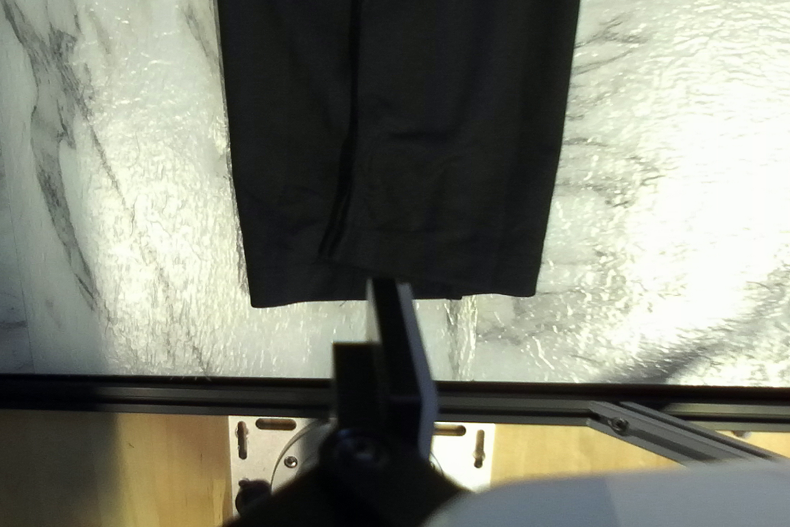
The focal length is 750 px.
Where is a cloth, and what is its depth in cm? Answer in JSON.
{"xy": [400, 24], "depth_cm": 43.3}
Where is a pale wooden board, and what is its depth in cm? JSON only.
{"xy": [76, 484], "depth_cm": 57.4}
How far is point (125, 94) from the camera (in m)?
0.47
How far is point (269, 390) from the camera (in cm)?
52.1
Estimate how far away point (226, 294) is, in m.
0.50
